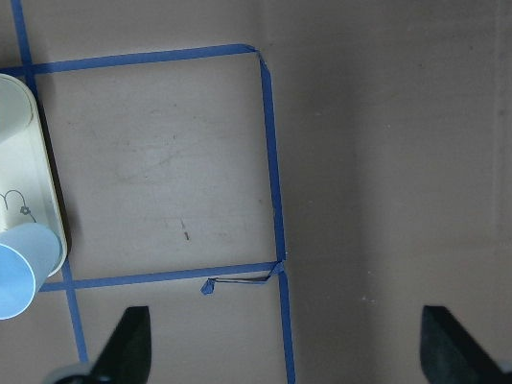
> Tell me how much farther the gripper must advance to line up with the tray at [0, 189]. Use m. Number only.
0.315
> For alignment with the cup at [0, 273], is a rightward move of the end effector required? True or false?
false
> Robot, how far forward along the tool axis is the cup at [0, 273] from your fingertips, in m? Number only.
0.288
> Does the end effector need a leftward or rightward shift to align with the tray?
left
